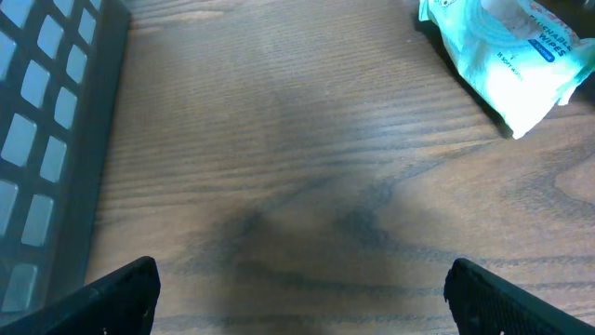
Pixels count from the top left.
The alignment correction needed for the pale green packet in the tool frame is fourteen centimetres to the right and four centimetres up.
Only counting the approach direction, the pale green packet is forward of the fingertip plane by twelve centimetres.
